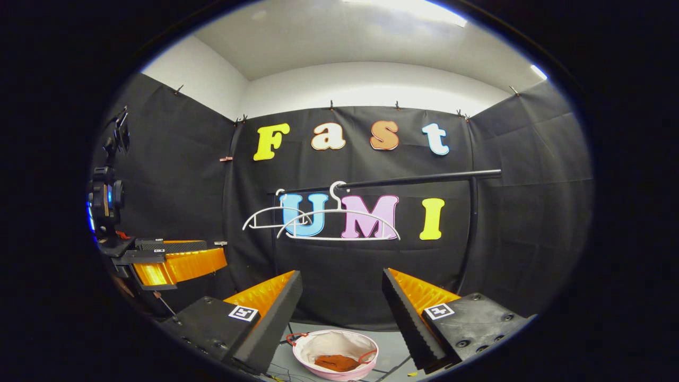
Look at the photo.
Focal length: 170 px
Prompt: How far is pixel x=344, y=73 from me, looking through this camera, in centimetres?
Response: Depth: 166.6 cm.

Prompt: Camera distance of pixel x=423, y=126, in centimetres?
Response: Approximately 105.8 cm.

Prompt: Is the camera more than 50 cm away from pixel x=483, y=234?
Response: Yes.

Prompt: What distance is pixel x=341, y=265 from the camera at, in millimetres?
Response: Depth: 983 mm.

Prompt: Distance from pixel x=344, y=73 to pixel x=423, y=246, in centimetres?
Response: Around 235.4 cm.

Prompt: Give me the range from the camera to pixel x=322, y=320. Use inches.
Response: Its depth is about 37.9 in.

